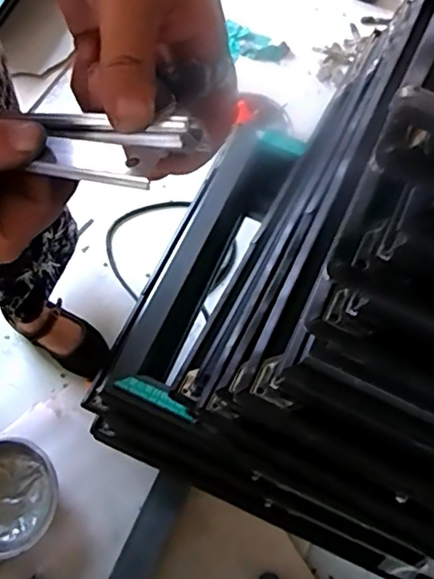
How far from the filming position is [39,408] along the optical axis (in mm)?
1009

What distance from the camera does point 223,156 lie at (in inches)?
38.92

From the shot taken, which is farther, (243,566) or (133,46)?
(243,566)

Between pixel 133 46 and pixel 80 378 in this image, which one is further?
pixel 80 378

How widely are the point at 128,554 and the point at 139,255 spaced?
0.592 metres

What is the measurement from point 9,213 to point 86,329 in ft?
2.882

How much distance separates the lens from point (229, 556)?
37.42 inches

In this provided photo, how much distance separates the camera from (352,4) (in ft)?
5.160

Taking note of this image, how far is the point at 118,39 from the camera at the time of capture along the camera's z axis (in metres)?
0.216

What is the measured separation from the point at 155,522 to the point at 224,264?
1.660ft

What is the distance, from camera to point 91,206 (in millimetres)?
1232

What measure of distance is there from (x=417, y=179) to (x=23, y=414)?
93.5 centimetres

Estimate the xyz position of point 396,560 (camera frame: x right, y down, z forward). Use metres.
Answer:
(0.243, 0.368, 0.773)

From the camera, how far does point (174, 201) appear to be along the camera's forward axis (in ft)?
4.113

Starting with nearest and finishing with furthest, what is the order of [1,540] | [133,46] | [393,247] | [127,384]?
[133,46] < [393,247] < [127,384] < [1,540]

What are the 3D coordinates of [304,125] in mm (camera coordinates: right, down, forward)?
(226, -430, 1486)

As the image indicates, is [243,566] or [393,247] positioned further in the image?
[243,566]

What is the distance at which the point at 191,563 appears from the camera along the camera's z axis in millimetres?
929

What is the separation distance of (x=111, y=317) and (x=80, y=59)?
90.1 cm

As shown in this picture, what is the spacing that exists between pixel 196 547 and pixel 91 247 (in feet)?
2.072

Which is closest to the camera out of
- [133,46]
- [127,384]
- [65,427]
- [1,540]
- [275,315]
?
[133,46]

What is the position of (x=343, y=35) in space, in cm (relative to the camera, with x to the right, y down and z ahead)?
(34.9, -70.5, 158.9)

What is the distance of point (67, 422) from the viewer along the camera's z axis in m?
1.006
